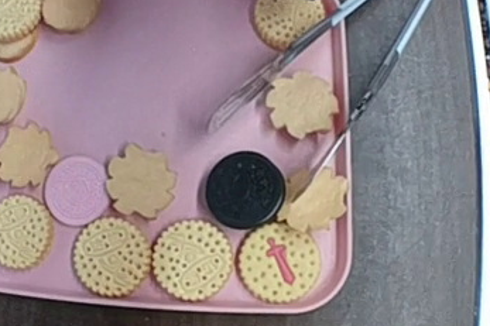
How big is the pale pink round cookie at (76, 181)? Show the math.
Physical size ≈ 4.3 cm
Edges: (76, 155), (76, 225)
Size in the image = 225 − 155 = 70 px
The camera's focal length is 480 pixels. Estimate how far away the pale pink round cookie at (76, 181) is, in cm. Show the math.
Depth = focal length × physical size / size in the image = 480 × 4.3 / 70 = 29.5 cm
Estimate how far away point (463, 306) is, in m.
0.27
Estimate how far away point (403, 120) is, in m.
0.30
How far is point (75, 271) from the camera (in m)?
0.27
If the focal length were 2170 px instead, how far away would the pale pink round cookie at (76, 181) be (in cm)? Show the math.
Depth = focal length × physical size / size in the image = 2170 × 4.3 / 70 = 133.3 cm
